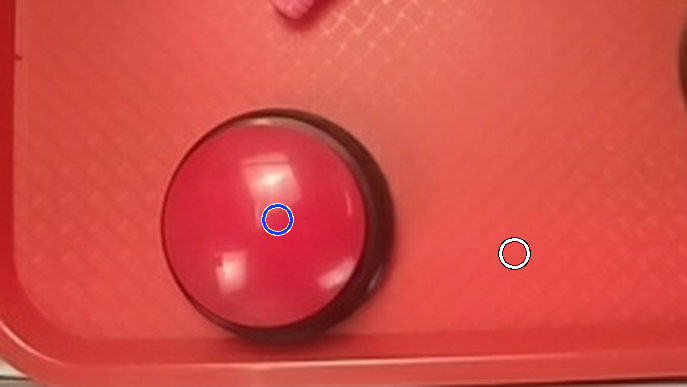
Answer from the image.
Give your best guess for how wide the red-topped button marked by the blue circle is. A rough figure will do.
0.08 m
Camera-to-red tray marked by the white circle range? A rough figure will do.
0.29 m
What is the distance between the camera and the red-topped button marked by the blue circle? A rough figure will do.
0.26 m
